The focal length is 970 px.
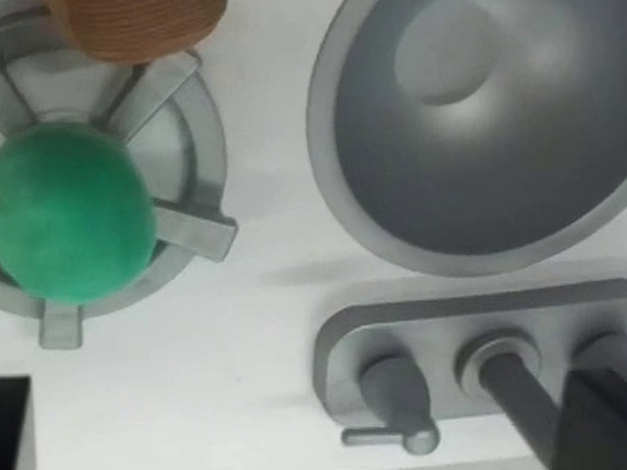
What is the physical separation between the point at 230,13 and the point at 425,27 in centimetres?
8.3

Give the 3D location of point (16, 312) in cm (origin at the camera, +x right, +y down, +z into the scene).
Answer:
(-12.1, 3.1, 38.1)

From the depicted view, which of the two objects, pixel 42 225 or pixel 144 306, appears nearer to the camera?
pixel 42 225

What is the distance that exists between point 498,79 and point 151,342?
182mm

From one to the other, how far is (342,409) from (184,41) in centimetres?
19.0

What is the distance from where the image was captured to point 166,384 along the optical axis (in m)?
0.424

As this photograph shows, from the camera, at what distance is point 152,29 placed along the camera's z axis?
0.297 meters

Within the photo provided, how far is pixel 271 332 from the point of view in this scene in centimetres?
42.6

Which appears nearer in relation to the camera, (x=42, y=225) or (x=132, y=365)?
(x=42, y=225)

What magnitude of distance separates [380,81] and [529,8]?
0.066 meters

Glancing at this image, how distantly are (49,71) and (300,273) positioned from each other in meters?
0.136

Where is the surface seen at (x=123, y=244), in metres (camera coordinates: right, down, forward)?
(-0.062, 0.003, 0.314)

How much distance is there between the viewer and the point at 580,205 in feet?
1.444

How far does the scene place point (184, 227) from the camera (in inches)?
14.50

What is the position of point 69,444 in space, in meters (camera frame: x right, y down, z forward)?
(-0.111, 0.096, 0.428)

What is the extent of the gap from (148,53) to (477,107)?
0.174 meters

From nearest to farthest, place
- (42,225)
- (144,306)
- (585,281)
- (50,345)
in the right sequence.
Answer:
(42,225)
(50,345)
(144,306)
(585,281)

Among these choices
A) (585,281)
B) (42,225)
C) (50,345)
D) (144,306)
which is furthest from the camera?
(585,281)

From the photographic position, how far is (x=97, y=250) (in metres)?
0.309

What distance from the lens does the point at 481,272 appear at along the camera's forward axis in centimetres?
43.6

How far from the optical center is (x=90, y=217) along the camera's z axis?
0.305 meters

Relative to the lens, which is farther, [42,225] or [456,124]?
[456,124]

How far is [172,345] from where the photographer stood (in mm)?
416
